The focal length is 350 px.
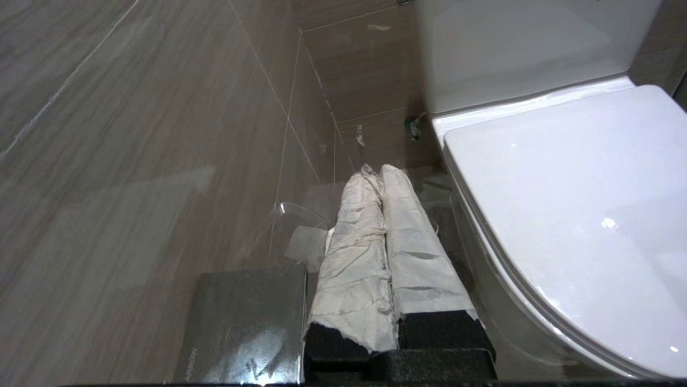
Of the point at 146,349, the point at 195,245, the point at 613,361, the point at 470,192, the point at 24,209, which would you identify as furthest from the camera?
the point at 470,192

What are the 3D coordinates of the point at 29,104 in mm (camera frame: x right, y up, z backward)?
(-191, 58, -212)

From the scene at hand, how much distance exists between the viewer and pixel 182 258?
317mm

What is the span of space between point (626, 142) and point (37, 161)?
0.748m

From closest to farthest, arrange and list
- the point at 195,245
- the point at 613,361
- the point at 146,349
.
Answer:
1. the point at 146,349
2. the point at 195,245
3. the point at 613,361

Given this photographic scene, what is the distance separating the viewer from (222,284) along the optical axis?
31.7cm

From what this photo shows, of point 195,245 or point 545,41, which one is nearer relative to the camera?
point 195,245

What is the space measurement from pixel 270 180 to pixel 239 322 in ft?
0.908

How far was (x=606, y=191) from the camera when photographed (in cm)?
53.0

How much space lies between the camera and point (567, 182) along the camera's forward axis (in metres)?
0.556

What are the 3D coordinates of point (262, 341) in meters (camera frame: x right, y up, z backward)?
(-0.062, -0.111, -0.271)

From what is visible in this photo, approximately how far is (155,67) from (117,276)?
7.62 inches

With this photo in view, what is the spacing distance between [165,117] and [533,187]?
0.541 m

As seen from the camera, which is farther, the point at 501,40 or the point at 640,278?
the point at 501,40

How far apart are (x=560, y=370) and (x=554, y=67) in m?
0.635

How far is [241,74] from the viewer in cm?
50.4

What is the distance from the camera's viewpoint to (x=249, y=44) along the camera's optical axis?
552 millimetres

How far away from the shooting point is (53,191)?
21.8 centimetres

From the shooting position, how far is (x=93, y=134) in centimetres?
25.1

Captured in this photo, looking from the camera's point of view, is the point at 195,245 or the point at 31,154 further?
the point at 195,245

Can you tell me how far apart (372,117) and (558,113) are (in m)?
0.547

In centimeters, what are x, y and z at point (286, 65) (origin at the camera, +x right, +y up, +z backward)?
(-11.6, 27.4, -71.9)

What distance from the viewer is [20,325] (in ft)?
0.621
